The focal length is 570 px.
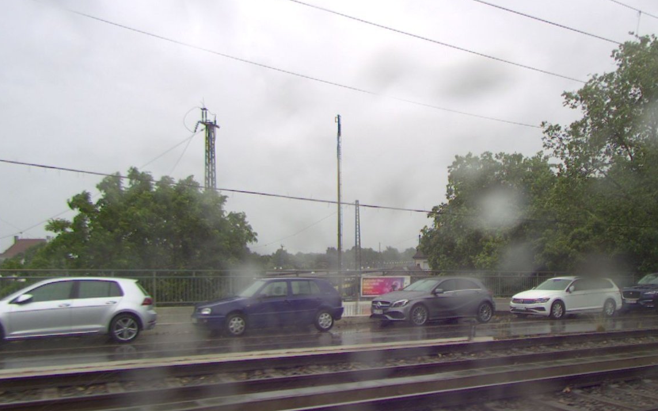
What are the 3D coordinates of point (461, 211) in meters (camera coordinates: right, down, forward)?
(14.23, 0.60, 59.83)

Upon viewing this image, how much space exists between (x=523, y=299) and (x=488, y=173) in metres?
48.3

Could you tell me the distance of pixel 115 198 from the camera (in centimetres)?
2356

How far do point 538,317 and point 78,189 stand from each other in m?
19.5

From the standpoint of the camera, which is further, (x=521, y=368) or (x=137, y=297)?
(x=137, y=297)

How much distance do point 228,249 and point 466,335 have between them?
19.7 metres

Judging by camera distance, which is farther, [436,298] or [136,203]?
[136,203]

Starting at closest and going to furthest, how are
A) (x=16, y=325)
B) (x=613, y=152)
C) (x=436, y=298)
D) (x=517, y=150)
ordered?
(x=16, y=325) < (x=436, y=298) < (x=613, y=152) < (x=517, y=150)

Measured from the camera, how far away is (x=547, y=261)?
3087cm

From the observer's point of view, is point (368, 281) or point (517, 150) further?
point (517, 150)

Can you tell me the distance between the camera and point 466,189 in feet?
207

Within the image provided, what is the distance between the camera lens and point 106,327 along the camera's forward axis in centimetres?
1293

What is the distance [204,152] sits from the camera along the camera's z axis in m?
37.8

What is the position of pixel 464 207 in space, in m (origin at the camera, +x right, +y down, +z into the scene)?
(14.63, 0.21, 60.11)

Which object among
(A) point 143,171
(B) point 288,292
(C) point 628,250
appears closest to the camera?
(B) point 288,292

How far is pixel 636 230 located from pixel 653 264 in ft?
7.81

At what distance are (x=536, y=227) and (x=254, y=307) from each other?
2578cm

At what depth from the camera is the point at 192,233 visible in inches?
945

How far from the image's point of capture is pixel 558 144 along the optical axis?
37.7 metres

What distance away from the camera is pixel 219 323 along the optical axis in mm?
13954

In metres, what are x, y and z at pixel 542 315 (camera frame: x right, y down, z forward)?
(7.27, 3.59, 18.55)

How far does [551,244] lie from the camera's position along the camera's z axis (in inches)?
1198

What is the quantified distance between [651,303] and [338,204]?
5158 centimetres
